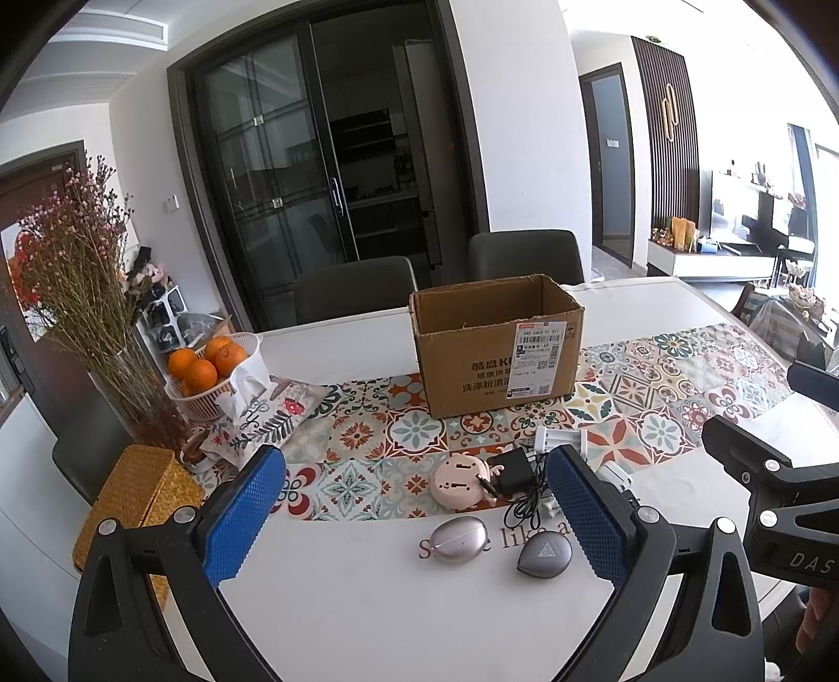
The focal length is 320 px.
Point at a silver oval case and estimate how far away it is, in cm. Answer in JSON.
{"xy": [458, 539], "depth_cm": 29.9}
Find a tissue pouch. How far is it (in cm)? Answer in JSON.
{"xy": [261, 414], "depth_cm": 46.9}
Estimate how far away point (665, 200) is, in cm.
196.8
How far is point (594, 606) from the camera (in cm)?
21.6
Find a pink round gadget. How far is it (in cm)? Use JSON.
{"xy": [458, 482], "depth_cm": 35.4}
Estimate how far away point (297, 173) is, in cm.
142.6
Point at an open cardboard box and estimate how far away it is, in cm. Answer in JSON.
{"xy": [498, 345], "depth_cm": 41.9}
